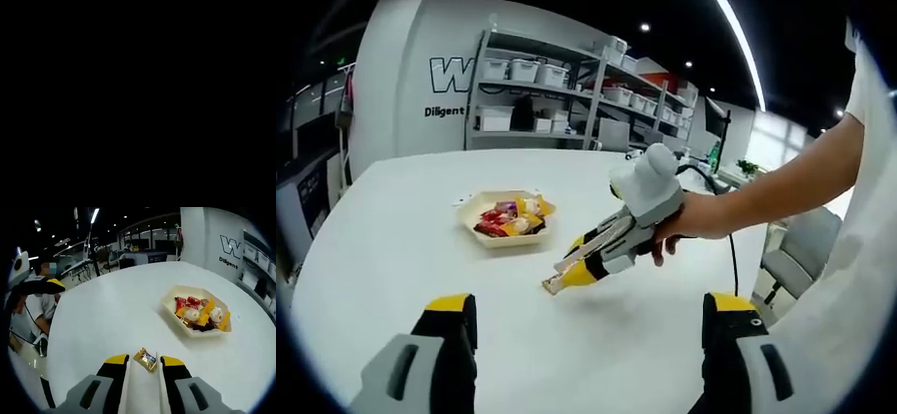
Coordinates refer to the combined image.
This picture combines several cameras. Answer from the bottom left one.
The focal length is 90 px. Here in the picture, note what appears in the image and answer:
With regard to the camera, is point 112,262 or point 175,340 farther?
point 112,262

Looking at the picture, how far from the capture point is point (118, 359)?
87 mm

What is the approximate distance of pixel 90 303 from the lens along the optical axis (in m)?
0.286

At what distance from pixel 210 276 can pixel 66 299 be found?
3.061 feet

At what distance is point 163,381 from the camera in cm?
5.7

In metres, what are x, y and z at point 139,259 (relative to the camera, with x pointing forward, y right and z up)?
(2.023, -0.089, 1.411)

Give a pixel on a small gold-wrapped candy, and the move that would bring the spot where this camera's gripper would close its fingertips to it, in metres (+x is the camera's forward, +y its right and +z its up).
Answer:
(145, 360), offset (0.015, -0.008, -0.023)

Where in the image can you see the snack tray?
(172, 312)

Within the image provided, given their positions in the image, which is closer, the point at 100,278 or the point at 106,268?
the point at 100,278

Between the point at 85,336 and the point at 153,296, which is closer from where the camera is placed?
the point at 85,336

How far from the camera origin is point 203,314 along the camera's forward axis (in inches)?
6.67

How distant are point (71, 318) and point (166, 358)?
0.990 ft

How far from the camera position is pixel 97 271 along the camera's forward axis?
2.507 ft

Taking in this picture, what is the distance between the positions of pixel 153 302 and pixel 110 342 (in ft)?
0.536

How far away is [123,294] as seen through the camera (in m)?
0.314

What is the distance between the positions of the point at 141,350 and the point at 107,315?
14.0 centimetres

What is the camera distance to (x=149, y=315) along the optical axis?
0.229m

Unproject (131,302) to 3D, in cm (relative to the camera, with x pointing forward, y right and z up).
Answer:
(27.3, -3.5, 3.8)

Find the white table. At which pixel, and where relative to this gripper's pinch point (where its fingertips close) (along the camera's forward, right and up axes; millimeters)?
[107, 315], offset (109, -108, 55)

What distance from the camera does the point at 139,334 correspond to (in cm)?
19.0
